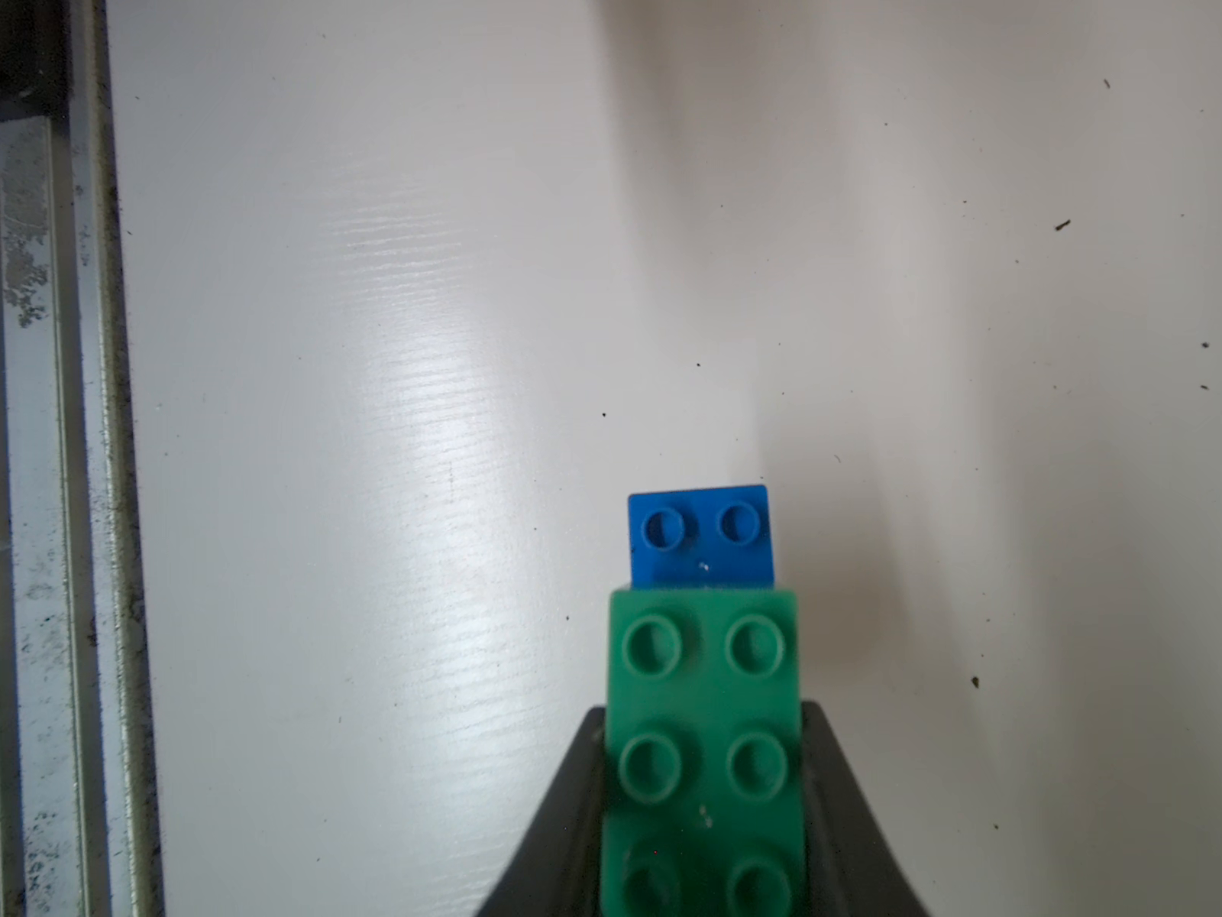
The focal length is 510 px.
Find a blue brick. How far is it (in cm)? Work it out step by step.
Pixel: (700, 534)
Edges: (631, 541), (769, 535)
Apparent size = sqrt((769 - 631)^2 + (541 - 535)^2) = 138 px
Actual size: about 2.6 cm
Distance from the camera = focal length * actual size / apparent size = 510 * 2.6 / 138 = 9.6 cm
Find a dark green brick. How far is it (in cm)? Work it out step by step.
Pixel: (706, 763)
Edges: (606, 752), (798, 752)
Apparent size = 798 - 606 = 192 px
Actual size: about 2.9 cm
Distance from the camera = focal length * actual size / apparent size = 510 * 2.9 / 192 = 7.7 cm
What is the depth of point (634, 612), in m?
0.082
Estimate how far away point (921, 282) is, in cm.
22.5
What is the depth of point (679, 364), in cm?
21.8
